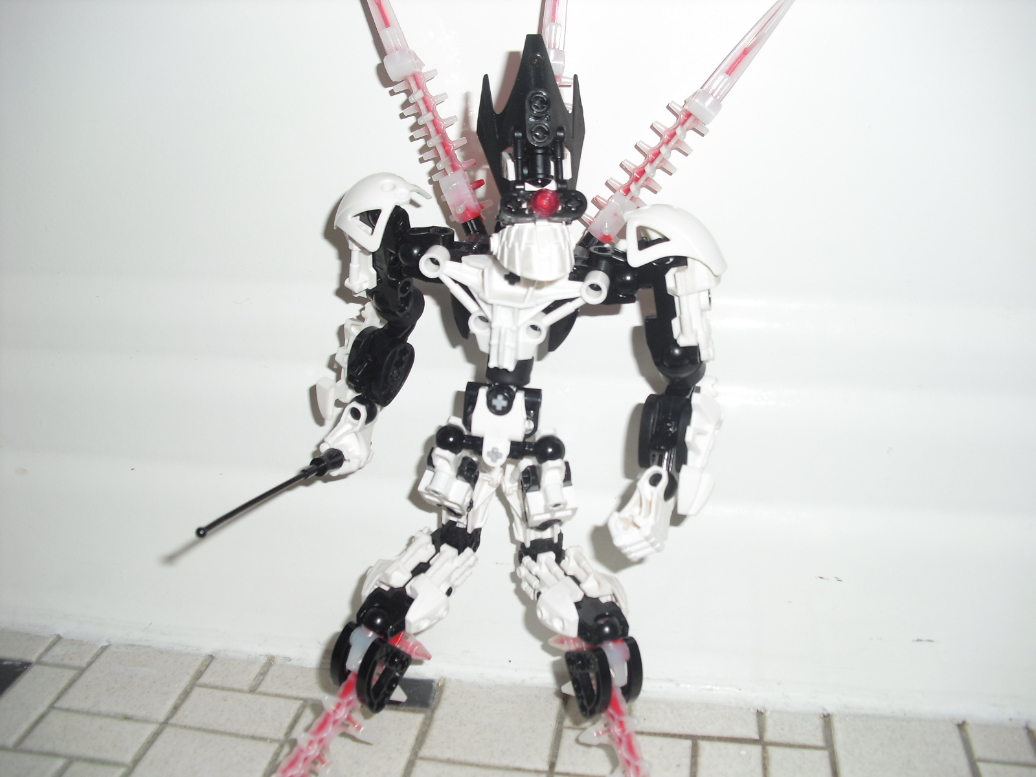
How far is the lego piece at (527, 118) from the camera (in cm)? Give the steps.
Opposite edges: (531, 34), (531, 184)
True span ≈ 4.2 cm
Apparent span = 184 - 34 = 150 px
Focal length ≈ 1080 px
Depth = focal length · true span / apparent span = 1080 · 4.2 / 150 = 30.2 cm
